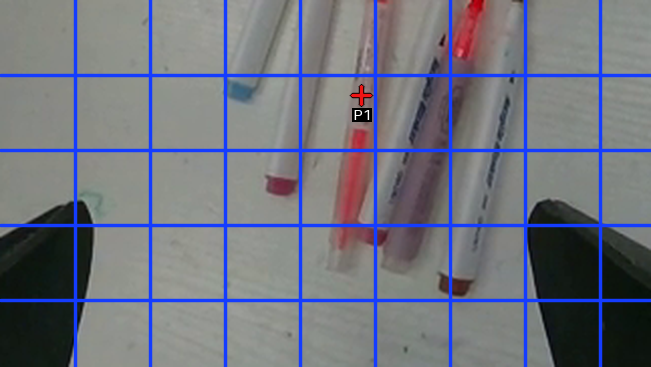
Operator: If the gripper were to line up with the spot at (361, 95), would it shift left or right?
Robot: right
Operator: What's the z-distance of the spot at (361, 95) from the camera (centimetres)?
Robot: 29.9
